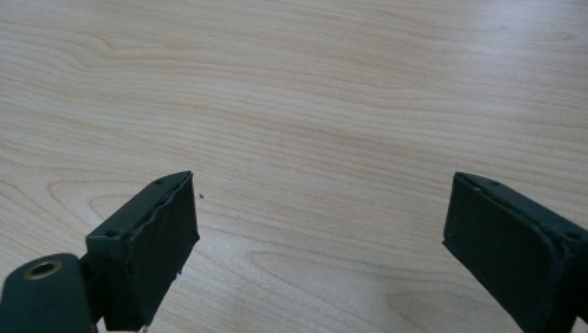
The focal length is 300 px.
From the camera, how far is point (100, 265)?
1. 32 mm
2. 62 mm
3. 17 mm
2
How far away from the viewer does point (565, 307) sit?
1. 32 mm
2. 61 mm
2
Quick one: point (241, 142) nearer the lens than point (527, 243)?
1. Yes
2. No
2
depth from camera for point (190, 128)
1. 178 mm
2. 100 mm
1
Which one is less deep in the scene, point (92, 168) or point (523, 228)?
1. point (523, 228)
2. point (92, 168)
1
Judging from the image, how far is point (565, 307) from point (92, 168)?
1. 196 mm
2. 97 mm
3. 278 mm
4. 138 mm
1
